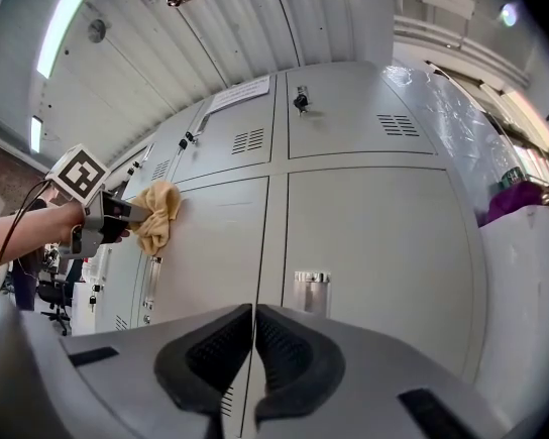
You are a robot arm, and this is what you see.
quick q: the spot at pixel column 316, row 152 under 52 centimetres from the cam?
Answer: Yes
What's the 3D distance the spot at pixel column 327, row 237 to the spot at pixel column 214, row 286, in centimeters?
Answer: 16.6
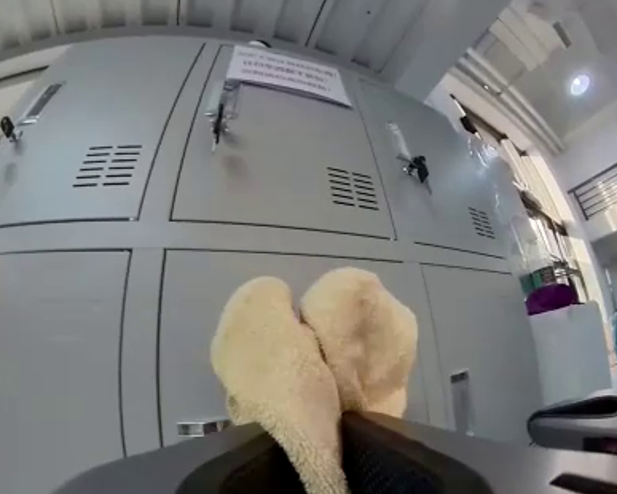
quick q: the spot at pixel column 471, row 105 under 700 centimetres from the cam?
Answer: Yes
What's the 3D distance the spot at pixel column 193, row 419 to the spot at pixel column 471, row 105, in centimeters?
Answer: 528.3
